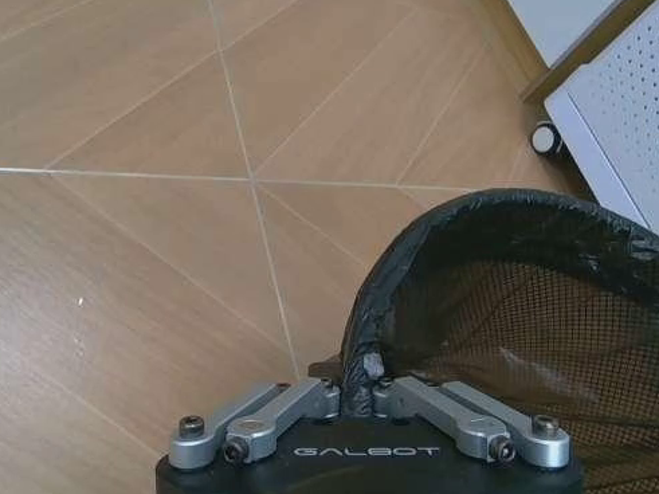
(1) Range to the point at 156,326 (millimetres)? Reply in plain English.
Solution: The estimated depth of the point at 156,326 from the camera is 483 mm.
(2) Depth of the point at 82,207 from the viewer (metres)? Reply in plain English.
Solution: The point at 82,207 lies at roughly 0.505 m from the camera.
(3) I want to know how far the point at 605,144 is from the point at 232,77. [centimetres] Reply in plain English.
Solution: Measured point to point, the point at 605,144 and the point at 232,77 are 59.1 cm apart.
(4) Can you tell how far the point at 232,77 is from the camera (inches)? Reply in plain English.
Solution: The estimated depth of the point at 232,77 from the camera is 26.7 in.
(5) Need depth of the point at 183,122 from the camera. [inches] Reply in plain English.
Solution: The point at 183,122 appears at a camera distance of 24.0 in.
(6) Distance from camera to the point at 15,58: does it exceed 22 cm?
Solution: yes
